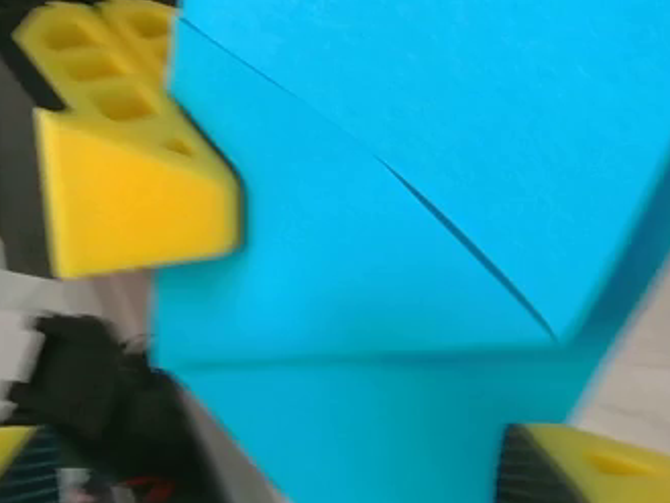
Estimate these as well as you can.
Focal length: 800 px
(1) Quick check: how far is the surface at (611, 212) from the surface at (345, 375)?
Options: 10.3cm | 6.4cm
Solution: 6.4cm
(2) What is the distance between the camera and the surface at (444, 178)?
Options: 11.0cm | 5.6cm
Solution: 11.0cm
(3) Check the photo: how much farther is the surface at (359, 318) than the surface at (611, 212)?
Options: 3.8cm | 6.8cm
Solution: 3.8cm
